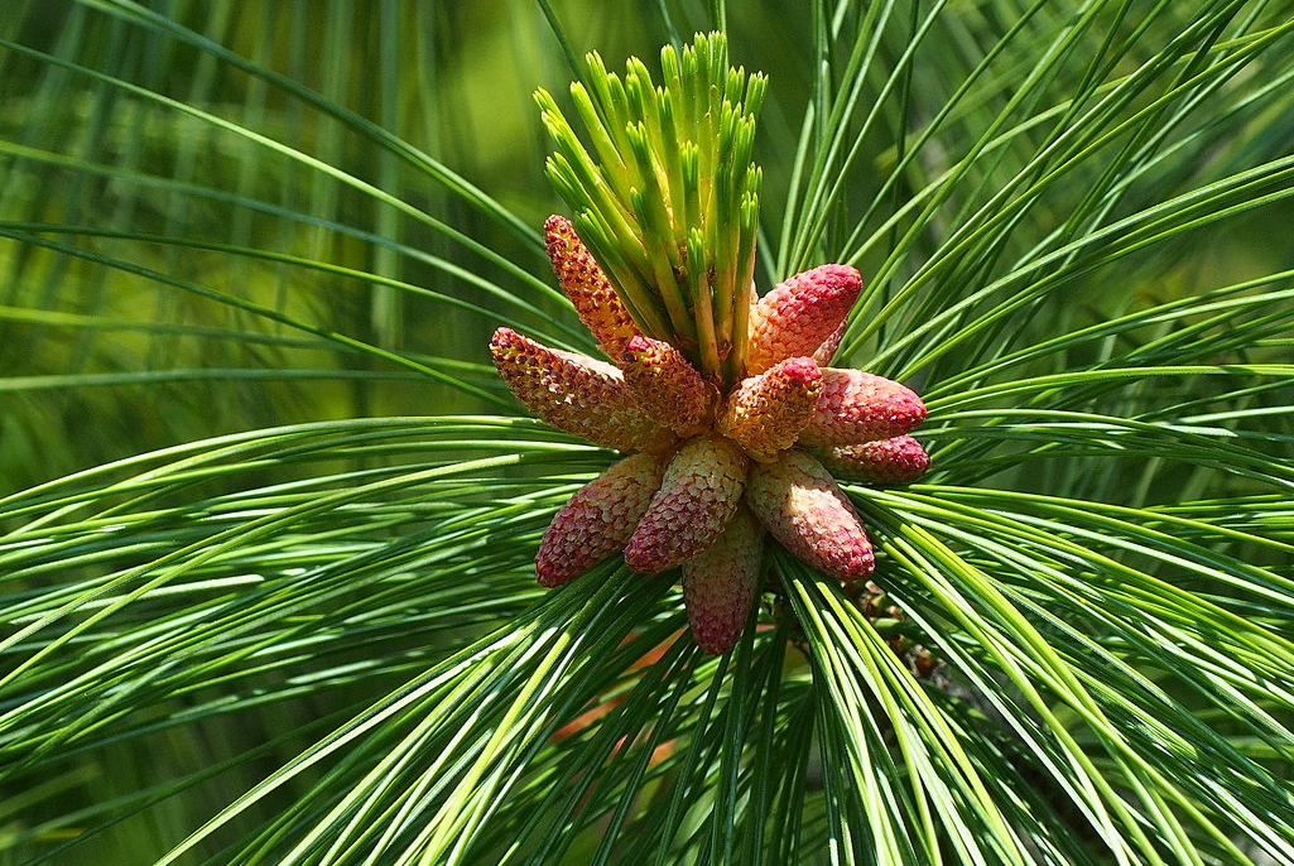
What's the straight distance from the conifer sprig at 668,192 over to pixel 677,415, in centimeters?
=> 3.2
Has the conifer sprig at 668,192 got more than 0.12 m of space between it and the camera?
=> Yes.
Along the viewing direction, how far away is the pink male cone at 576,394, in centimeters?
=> 27.3
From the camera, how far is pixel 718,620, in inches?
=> 10.7
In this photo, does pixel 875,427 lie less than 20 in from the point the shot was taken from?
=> Yes.
